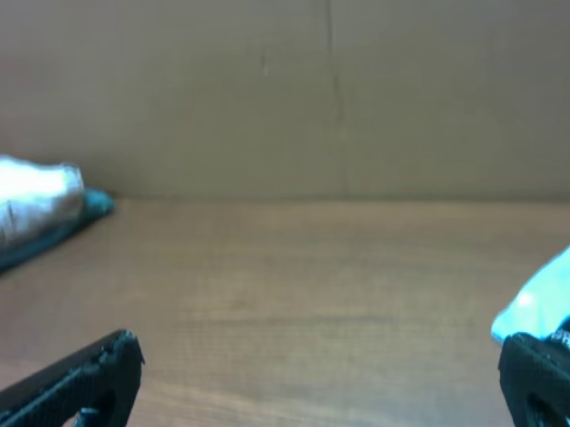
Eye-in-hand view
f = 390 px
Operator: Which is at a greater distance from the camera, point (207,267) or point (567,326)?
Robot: Looks like point (207,267).
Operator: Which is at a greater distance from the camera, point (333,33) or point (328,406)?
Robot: Looks like point (333,33).
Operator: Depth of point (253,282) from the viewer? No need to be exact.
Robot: Estimated at 52 centimeters.
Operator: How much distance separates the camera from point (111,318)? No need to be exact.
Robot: The camera is 51 centimeters from point (111,318).
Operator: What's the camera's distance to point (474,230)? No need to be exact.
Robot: About 53 centimeters.
